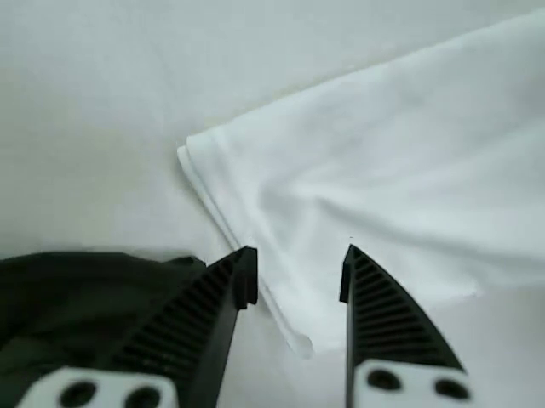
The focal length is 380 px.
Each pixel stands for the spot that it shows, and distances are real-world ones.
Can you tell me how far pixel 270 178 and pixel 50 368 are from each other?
16.2 centimetres

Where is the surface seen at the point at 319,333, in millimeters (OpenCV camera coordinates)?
(29, 79, 235)

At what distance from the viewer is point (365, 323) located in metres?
0.092

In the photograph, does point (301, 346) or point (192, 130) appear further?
point (301, 346)

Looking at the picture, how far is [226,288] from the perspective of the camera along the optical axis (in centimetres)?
10.9

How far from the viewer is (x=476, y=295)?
0.727 feet

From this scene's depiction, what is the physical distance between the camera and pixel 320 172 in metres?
0.199

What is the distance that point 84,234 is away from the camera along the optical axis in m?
0.218

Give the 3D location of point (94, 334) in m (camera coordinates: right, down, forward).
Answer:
(-0.105, 0.077, 0.228)

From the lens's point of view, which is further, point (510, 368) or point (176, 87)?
point (510, 368)

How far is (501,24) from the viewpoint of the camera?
0.172 m

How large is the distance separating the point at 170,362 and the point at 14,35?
0.183 m

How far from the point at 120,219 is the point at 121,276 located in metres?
0.033

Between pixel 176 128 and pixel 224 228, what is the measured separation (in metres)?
0.059

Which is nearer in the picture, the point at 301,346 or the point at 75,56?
the point at 75,56

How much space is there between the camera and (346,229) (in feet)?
0.690

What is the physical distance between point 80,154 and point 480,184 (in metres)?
0.208

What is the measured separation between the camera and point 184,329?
92mm

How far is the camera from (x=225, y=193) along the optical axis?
20.5 centimetres

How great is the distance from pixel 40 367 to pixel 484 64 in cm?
27.7

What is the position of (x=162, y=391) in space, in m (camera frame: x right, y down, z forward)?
(-0.020, 0.034, 0.070)
